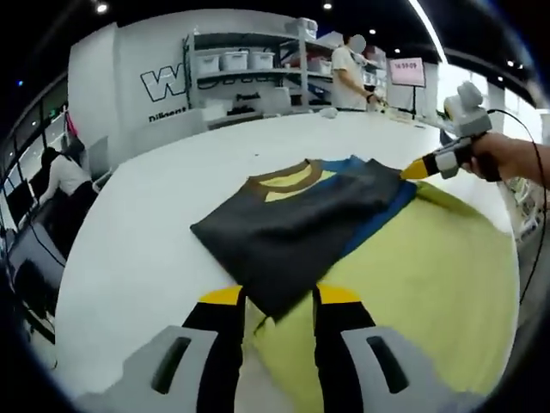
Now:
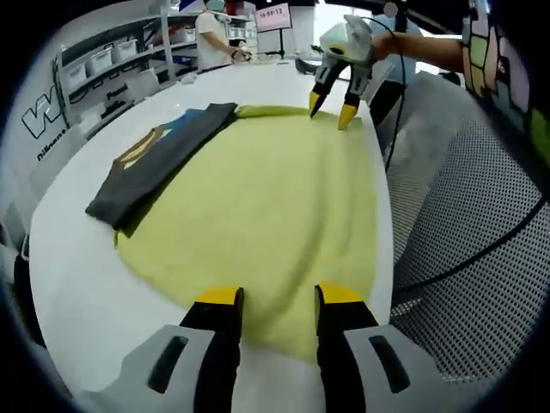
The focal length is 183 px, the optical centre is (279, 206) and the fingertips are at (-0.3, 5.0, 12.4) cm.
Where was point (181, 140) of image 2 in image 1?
[350, 197]
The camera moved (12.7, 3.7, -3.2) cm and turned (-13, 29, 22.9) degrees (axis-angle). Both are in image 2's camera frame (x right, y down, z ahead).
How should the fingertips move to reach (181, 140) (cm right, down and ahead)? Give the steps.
In image 1: (350, 197)
Lens distortion: too large to triangulate
Depth by eye ≈ 25.8 cm
Right of the camera ≈ -16.2 cm
Down from the camera ≈ -10.9 cm
From the fingertips = (right, down, depth) - fingertips = (-16.2, -10.9, 25.8) - (-0.3, 5.0, 12.4) = (-15.9, -15.9, 13.4) cm
Between the fingers? no
